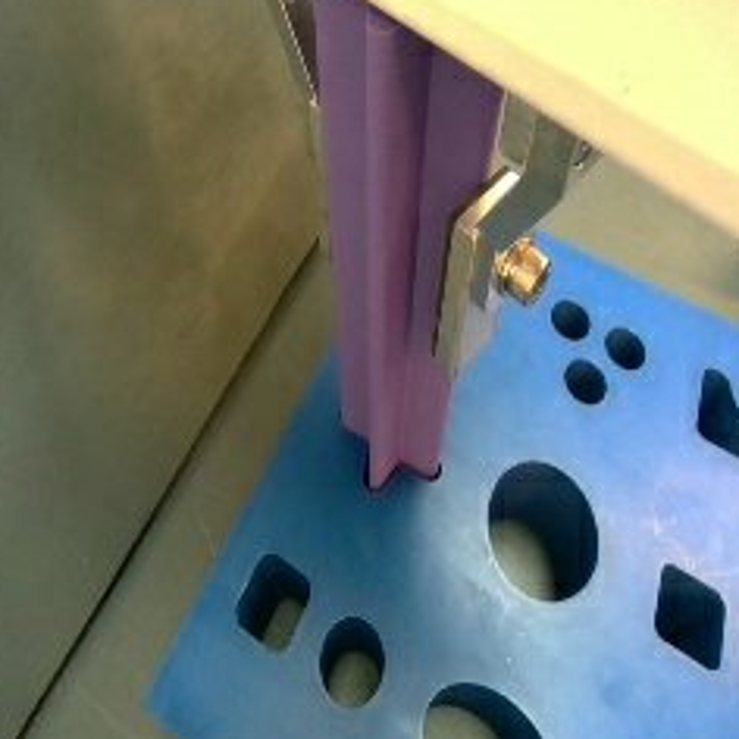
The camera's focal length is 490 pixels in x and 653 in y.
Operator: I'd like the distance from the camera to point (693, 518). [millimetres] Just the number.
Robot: 188
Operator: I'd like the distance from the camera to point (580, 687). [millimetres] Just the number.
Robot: 162
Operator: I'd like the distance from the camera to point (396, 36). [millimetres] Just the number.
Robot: 94
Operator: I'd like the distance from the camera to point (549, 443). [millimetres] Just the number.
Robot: 202
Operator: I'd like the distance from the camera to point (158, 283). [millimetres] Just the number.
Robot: 245
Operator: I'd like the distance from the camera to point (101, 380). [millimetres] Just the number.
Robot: 225
